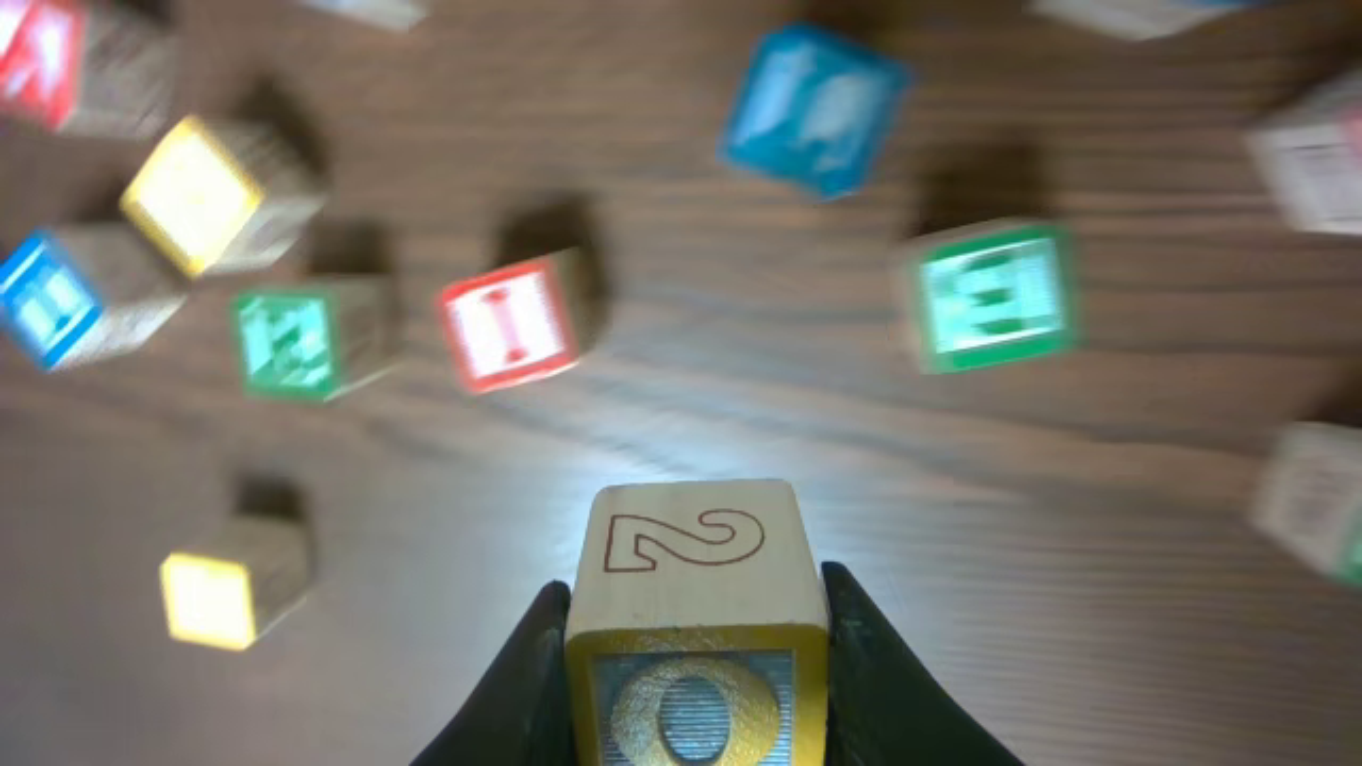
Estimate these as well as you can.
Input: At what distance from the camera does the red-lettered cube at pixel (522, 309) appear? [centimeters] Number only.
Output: 18.0
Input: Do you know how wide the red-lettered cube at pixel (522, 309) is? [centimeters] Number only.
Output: 3.0
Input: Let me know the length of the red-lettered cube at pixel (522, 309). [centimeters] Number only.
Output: 4.3
